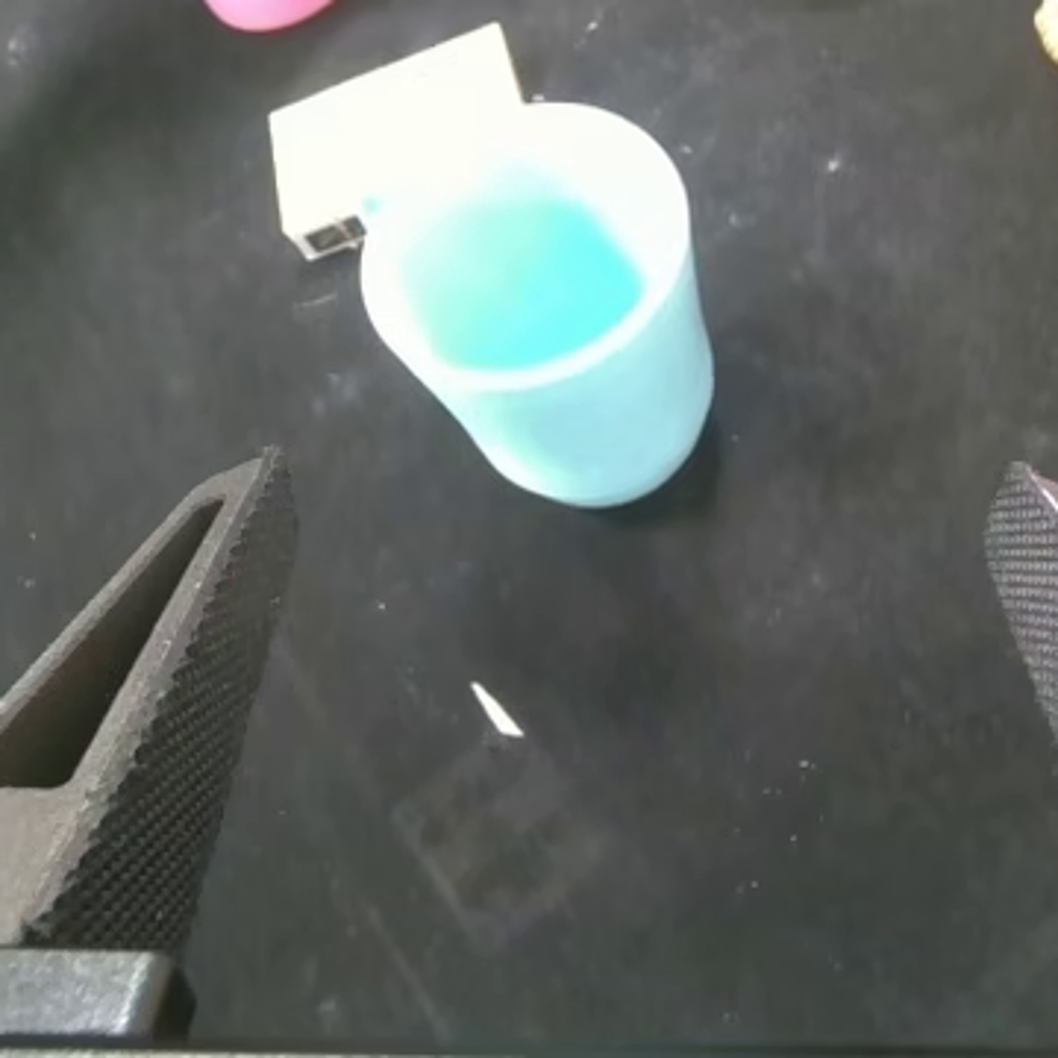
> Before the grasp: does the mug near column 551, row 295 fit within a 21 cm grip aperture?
yes
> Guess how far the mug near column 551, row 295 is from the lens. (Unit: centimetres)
Around 27 cm.
